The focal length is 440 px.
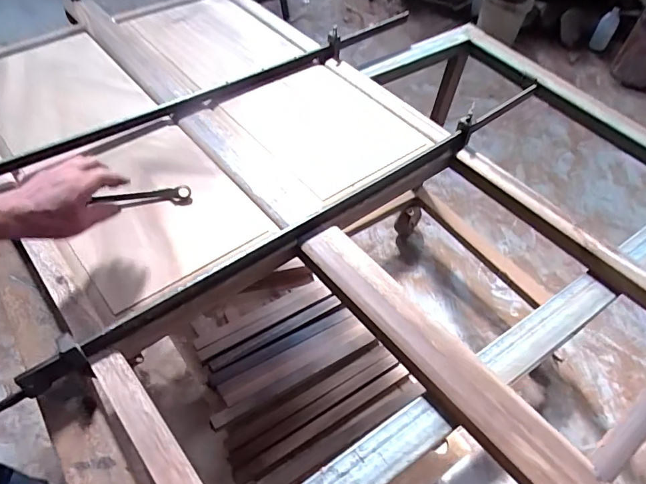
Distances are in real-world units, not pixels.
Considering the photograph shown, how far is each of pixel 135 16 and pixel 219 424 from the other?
2.899ft

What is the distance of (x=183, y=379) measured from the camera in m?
1.241

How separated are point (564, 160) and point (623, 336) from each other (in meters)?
0.945

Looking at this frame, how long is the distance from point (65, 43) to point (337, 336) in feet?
2.886

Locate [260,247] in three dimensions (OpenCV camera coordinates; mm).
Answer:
(-90, 10, 621)

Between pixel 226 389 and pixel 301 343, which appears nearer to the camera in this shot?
pixel 226 389

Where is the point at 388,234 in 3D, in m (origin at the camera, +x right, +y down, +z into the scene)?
(0.242, -0.020, 1.649)

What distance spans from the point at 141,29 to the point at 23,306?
0.618 m

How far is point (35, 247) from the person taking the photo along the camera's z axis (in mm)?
600

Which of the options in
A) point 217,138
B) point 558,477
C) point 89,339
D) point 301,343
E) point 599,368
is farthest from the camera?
point 599,368

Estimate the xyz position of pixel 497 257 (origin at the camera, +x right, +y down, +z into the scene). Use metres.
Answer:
(0.570, 0.056, 1.446)

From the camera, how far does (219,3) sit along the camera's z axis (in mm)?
1060

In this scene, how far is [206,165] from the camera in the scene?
73.3 cm

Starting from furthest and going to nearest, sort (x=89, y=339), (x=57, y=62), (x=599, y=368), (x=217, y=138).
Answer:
(x=599, y=368), (x=57, y=62), (x=217, y=138), (x=89, y=339)

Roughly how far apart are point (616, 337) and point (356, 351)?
0.874 meters

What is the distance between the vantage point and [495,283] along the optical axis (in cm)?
154.0

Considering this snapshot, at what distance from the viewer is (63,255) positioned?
0.604 m

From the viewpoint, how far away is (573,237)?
69.6 cm

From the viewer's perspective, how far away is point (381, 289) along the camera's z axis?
1.998 feet

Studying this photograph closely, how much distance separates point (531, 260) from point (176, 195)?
4.546ft

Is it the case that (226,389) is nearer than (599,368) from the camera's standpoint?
Yes

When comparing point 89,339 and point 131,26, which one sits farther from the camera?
point 131,26

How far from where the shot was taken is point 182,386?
123.8cm
